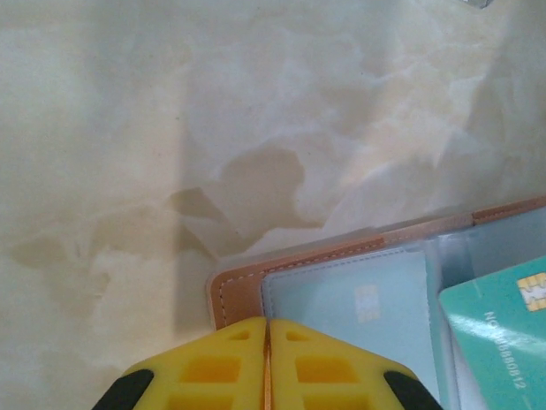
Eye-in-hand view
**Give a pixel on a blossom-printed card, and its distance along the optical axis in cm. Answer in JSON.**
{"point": null, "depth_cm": null}

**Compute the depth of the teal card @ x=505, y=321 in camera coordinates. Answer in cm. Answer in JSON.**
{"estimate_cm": 10.8}

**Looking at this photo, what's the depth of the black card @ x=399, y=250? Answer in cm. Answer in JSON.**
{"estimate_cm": null}

